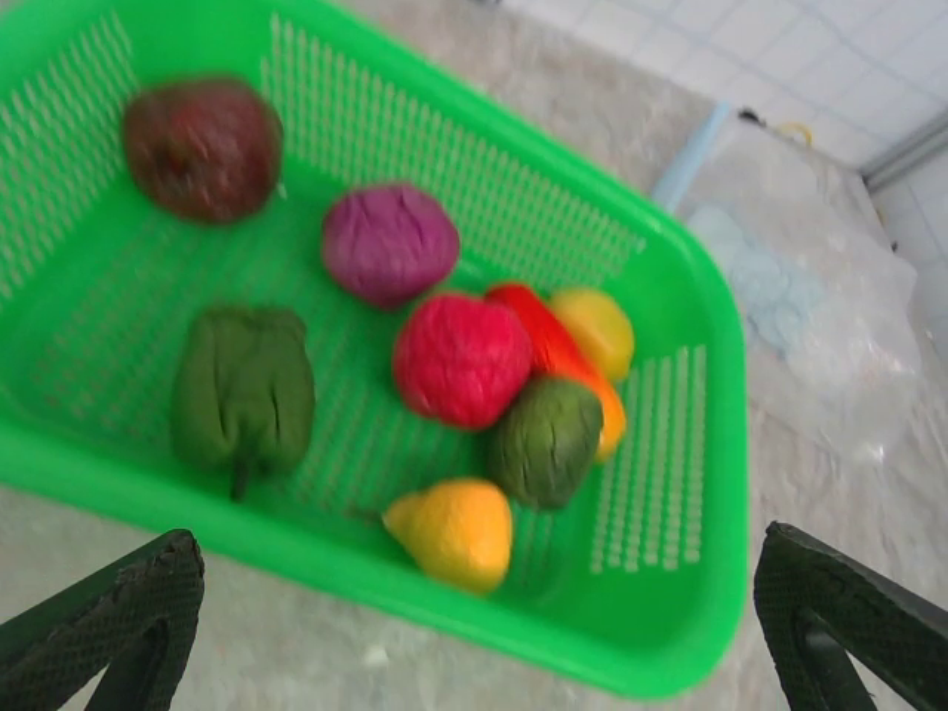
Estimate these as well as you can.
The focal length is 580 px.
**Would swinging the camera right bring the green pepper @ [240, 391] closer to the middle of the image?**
no

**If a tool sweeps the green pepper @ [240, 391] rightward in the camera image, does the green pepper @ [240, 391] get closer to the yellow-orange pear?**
yes

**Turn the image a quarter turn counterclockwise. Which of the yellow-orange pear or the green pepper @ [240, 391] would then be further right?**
the yellow-orange pear

